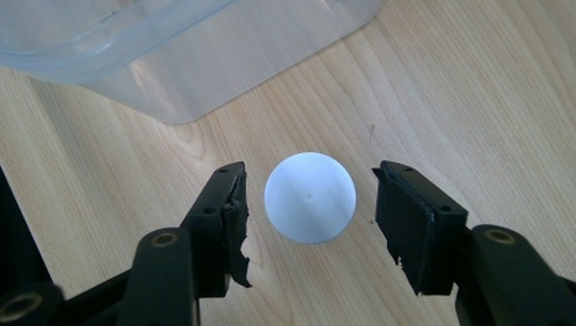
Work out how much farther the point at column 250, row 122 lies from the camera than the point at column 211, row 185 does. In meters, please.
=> By about 0.099 meters.
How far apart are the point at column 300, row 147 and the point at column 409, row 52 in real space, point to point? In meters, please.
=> Roughly 0.093 meters.
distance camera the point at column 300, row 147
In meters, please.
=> 0.184 meters from the camera.
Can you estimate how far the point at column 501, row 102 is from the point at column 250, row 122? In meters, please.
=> Estimated: 0.157 meters.
